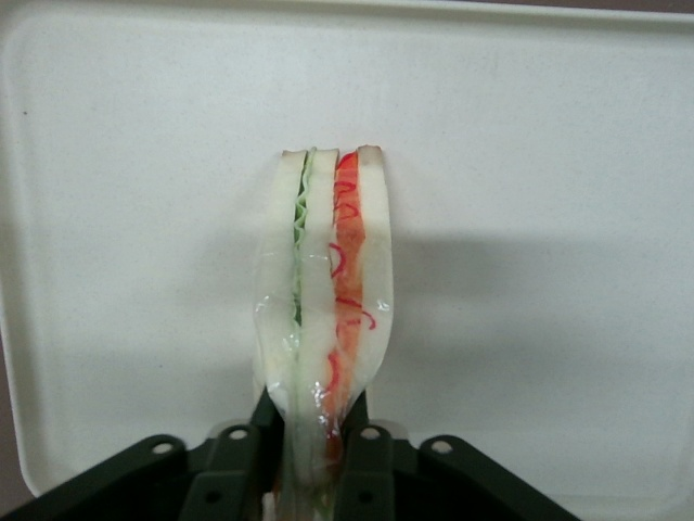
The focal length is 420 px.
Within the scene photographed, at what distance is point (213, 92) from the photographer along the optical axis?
0.19 metres

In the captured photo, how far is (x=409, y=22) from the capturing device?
0.611 feet

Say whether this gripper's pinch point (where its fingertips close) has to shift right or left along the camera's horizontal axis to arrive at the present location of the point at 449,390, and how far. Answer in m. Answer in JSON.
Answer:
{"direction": "right", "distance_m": 0.066}

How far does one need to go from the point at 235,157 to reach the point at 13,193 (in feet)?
0.36

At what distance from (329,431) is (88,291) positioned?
0.16 meters

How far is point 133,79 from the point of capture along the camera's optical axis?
19.1 cm

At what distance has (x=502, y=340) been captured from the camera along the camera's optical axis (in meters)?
0.22

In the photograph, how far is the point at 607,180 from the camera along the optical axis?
0.20 metres

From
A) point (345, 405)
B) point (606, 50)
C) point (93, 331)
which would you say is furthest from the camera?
point (93, 331)

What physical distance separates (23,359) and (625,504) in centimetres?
34.3

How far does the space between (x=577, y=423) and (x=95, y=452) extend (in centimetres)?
26.7

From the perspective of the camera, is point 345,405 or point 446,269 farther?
point 446,269

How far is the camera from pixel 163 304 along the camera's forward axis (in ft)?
0.70

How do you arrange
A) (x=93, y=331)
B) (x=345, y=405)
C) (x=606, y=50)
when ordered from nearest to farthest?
(x=345, y=405) → (x=606, y=50) → (x=93, y=331)

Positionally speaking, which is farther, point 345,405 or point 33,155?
point 33,155

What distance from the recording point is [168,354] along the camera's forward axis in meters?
0.22

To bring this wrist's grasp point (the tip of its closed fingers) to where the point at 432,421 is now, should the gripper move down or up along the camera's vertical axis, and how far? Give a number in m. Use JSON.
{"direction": "down", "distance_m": 0.033}

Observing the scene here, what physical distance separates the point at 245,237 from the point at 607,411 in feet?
0.71

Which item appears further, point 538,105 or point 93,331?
point 93,331

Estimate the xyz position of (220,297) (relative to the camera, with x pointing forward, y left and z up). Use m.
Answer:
(0.214, 0.066, -0.016)

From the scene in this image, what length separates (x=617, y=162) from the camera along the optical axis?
200 millimetres

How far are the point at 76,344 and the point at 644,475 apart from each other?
321 millimetres

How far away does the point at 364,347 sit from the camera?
146 millimetres

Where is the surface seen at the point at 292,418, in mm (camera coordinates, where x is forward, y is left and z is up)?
(134, 18, -48)

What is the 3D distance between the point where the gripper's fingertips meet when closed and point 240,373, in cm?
7.6

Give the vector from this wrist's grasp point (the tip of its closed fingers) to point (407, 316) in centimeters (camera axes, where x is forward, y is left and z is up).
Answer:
(5.3, -4.2, 2.7)

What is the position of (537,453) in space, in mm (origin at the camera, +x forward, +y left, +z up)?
(234, -105, -105)
